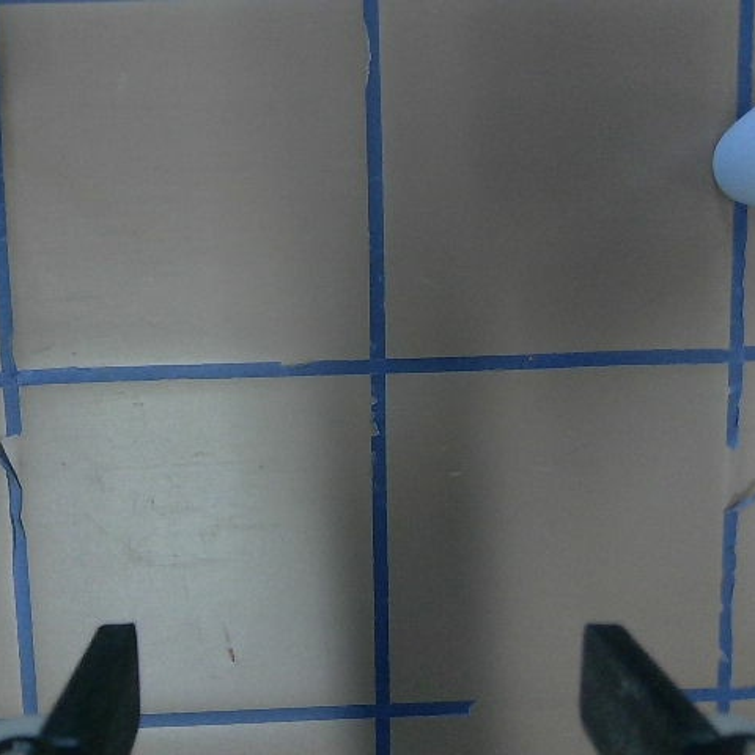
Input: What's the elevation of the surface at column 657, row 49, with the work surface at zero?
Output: 0.0 cm
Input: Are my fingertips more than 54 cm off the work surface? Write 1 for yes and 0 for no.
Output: 0
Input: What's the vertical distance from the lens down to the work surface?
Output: 47.9 cm
